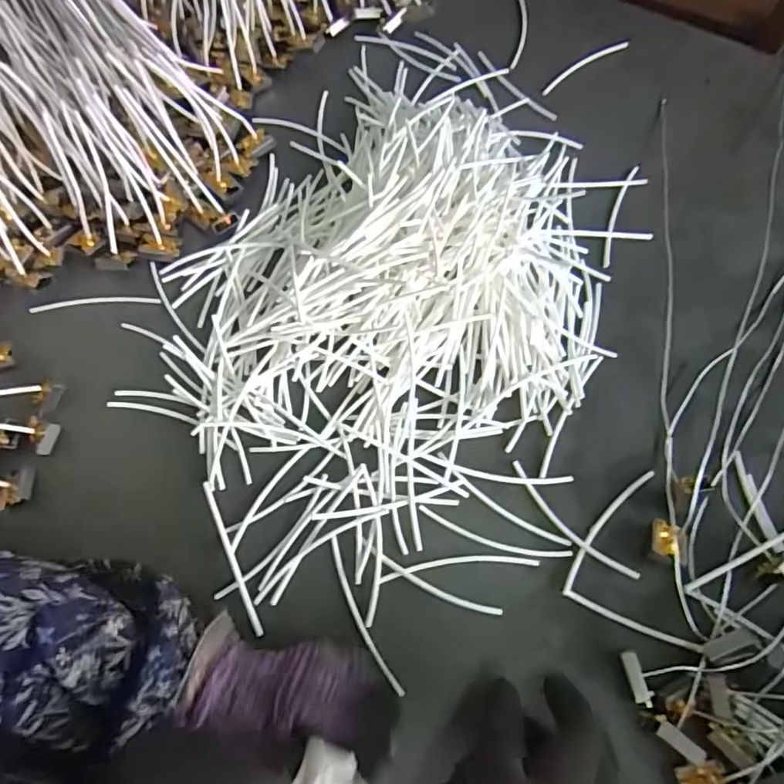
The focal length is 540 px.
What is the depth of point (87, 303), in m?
0.54
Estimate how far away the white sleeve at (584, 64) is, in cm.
64.2
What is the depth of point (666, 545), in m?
0.43
